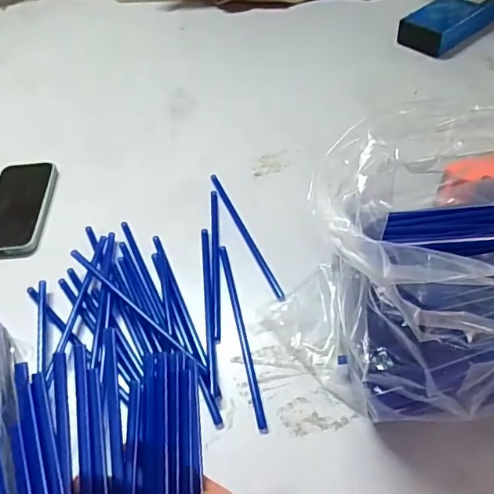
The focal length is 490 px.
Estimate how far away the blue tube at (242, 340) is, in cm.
51.7
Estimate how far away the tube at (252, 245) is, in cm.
60.1
